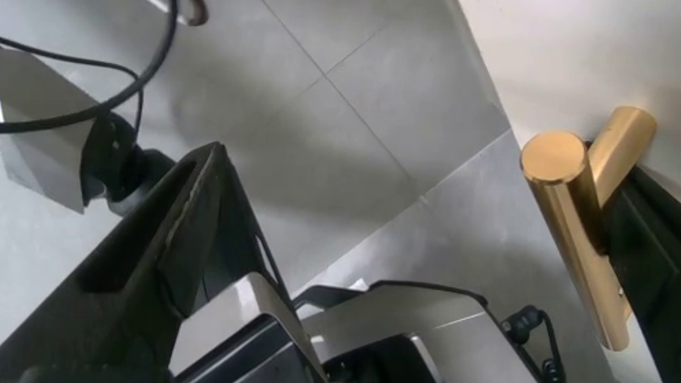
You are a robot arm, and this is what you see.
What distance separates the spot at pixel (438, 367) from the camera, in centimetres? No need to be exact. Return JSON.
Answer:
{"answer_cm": 74}
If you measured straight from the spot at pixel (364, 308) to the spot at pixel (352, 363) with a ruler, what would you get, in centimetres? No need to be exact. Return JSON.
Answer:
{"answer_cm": 10}
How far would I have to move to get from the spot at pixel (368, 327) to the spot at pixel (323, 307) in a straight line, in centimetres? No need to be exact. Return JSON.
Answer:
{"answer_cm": 10}
